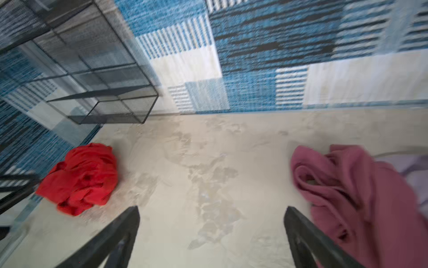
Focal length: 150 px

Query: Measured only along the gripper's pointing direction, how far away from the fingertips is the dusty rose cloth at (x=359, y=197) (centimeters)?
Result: 7.2
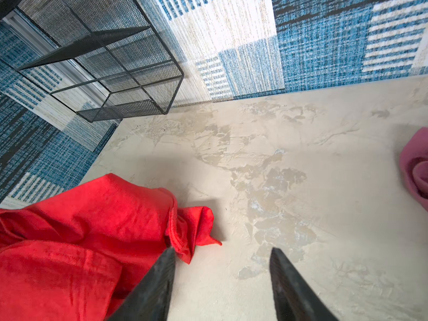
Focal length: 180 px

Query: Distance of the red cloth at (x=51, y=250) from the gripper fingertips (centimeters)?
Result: 21.2
